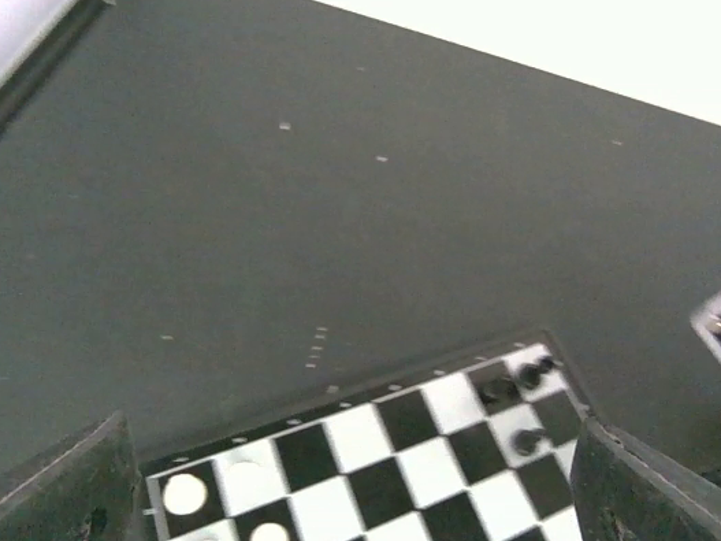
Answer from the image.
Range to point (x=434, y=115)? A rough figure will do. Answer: 49 cm
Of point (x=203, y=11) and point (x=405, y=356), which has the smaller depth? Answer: Point (x=405, y=356)
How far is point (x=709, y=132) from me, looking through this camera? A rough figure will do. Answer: 57 cm
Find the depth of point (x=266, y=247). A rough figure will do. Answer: 38 cm
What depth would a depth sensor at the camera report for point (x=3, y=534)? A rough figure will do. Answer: 6 cm
